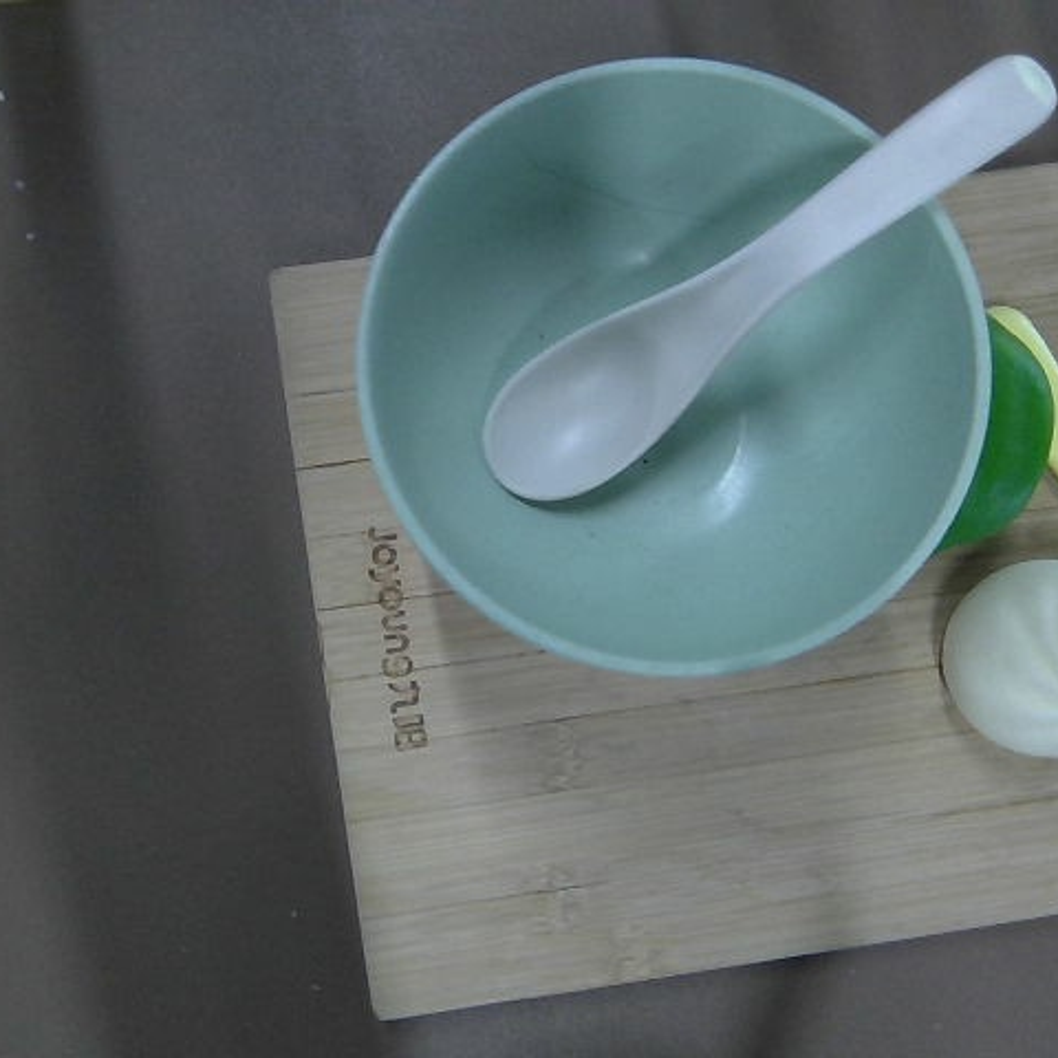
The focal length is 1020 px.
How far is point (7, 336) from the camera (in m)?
0.330
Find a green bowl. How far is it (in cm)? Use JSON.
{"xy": [459, 287], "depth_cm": 24.6}
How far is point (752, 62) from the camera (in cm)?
33.7
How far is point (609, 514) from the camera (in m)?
0.267
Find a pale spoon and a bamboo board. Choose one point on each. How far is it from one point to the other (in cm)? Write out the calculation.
Pale spoon: at (724, 296), depth: about 23.7 cm
Bamboo board: at (527, 840), depth: about 32.2 cm
Difference across the image: about 15.9 cm
Depth difference = 32.2 - 23.7 = 8.5 cm
Straight-line distance = sqrt(difference across the image^2 + depth difference^2) = sqrt(15.9^2 + 8.5^2) = 18.0 cm
